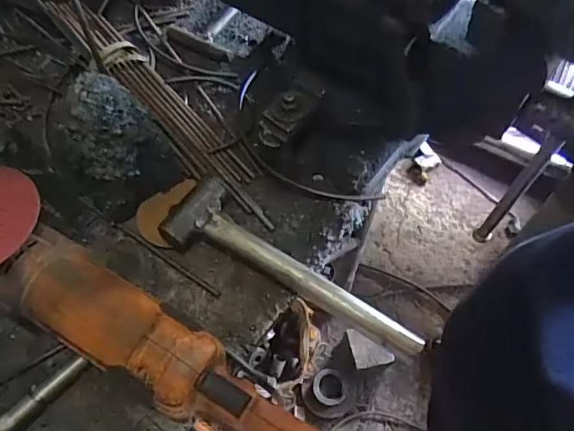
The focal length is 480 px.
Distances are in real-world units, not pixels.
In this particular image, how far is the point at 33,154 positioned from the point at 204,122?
17.6 cm

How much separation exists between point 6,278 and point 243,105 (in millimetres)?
283

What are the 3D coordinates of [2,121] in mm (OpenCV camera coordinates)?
(-304, -100, 512)

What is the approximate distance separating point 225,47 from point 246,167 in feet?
0.573

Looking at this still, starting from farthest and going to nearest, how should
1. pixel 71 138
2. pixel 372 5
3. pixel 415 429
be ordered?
pixel 415 429
pixel 71 138
pixel 372 5

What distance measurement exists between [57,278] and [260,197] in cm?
19.5

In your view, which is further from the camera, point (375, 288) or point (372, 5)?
point (375, 288)

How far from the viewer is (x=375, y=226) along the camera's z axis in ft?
4.665

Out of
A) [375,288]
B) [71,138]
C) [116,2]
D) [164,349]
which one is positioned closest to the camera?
[164,349]

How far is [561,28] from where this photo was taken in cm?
28.1

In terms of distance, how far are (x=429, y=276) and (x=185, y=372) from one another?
3.738 ft

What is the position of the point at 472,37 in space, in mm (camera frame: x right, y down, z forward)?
(120, -115, 309)

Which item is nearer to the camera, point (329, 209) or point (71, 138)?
point (71, 138)

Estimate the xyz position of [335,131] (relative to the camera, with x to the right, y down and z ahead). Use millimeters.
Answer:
(46, -80, 461)

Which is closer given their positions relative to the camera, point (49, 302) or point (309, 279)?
point (49, 302)

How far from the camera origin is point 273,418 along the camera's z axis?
0.323m

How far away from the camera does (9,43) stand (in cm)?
56.1

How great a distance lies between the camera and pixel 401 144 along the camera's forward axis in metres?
0.473

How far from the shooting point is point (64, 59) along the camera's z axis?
54.7 cm

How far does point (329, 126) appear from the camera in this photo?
45.8 centimetres

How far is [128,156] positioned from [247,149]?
0.122 meters

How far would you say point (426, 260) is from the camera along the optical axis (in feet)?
4.516

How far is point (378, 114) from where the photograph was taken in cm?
43.6
